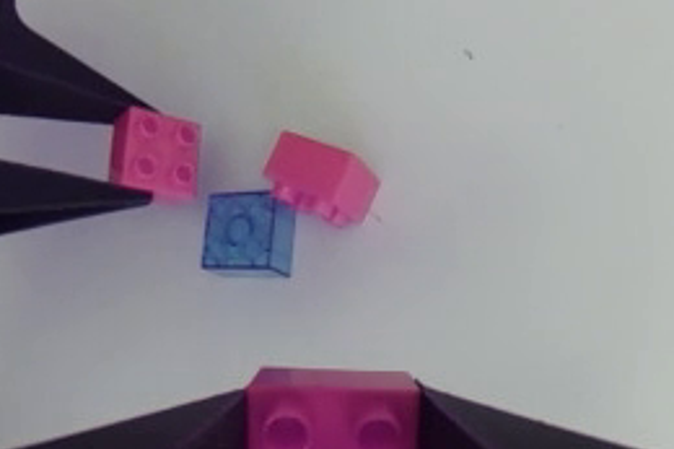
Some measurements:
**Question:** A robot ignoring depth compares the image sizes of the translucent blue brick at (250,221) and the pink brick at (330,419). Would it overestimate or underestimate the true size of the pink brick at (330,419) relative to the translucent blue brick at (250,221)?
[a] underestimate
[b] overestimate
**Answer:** [b]

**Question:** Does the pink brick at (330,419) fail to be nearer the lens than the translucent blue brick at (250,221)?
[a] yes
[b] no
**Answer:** [b]

